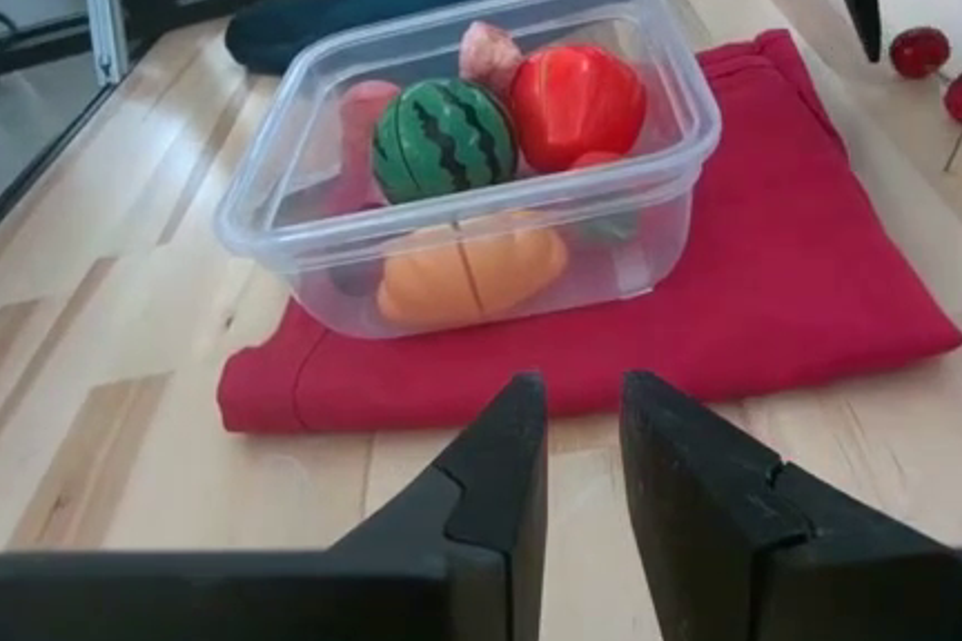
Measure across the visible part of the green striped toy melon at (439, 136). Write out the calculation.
Physical size ≈ 5.6 cm
Opposite edges: (374, 150), (509, 122)
Apparent size = sqrt((509 - 374)^2 + (150 - 122)^2) = 138 px
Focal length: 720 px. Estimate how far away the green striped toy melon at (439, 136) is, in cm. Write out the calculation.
Depth = focal length * physical size / apparent size = 720 * 5.6 / 138 = 29.2 cm
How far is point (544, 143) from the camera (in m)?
0.301
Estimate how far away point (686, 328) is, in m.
0.240
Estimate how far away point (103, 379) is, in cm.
30.9
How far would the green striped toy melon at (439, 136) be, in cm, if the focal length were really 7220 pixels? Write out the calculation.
Depth = focal length * physical size / apparent size = 7220 * 5.6 / 138 = 293.0 cm
